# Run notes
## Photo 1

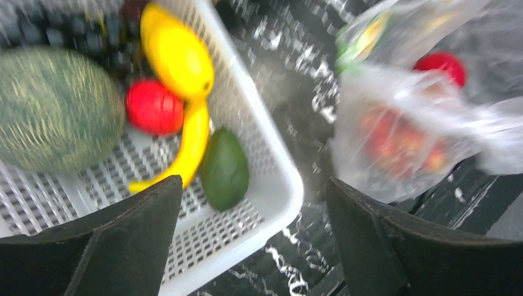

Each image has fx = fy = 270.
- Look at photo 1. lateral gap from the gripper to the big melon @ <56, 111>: Left: 16 cm
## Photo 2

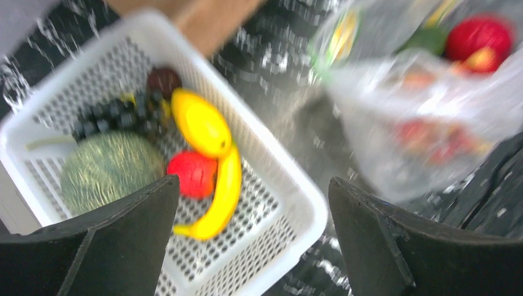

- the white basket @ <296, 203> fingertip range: 17 cm
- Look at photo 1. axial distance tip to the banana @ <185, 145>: 13 cm
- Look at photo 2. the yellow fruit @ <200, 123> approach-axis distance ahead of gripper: 15 cm
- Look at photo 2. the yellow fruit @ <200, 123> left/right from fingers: Left: 7 cm
